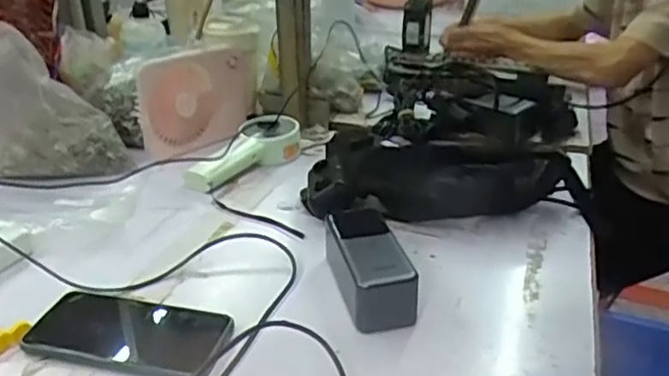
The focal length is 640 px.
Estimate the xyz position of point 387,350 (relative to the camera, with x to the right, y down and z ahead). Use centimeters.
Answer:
(4.3, 13.2, 51.9)

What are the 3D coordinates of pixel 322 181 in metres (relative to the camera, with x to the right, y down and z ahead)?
(-0.012, -0.007, 0.673)

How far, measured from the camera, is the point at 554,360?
0.511m

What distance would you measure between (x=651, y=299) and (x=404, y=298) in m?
1.396

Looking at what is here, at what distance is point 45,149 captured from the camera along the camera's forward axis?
0.795 m

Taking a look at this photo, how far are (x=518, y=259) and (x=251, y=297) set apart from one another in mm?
267

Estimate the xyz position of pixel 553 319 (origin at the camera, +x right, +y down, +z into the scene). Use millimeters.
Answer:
(188, 113, 553)

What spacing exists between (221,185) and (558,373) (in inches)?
17.05

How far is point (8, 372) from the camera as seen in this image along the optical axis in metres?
0.499

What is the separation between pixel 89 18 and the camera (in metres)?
0.995

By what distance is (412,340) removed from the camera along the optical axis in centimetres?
52.7

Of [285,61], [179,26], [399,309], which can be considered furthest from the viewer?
[179,26]

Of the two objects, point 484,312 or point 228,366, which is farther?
point 484,312

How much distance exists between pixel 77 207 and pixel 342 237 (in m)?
0.324

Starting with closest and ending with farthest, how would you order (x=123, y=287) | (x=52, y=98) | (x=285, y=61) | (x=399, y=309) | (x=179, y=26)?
(x=399, y=309), (x=123, y=287), (x=52, y=98), (x=285, y=61), (x=179, y=26)

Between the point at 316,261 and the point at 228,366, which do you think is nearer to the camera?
the point at 228,366

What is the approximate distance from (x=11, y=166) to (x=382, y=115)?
51.1 cm

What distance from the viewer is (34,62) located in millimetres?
748

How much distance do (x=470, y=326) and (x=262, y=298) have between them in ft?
0.635

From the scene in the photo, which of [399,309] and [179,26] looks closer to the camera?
[399,309]

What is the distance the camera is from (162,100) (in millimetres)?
824

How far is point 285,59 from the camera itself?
886mm

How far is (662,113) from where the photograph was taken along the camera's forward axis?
3.832 ft
